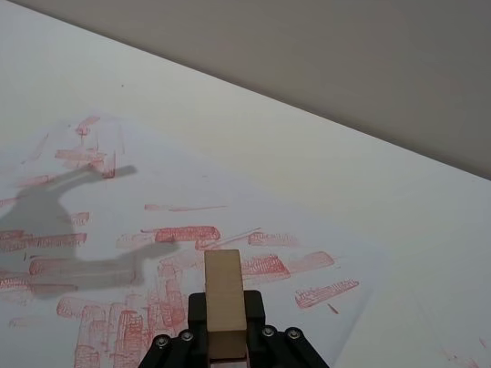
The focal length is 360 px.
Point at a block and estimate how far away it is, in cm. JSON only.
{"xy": [223, 281], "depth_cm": 16.4}
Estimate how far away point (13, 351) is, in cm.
17.7
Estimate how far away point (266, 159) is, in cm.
30.2
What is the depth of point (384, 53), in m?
0.313
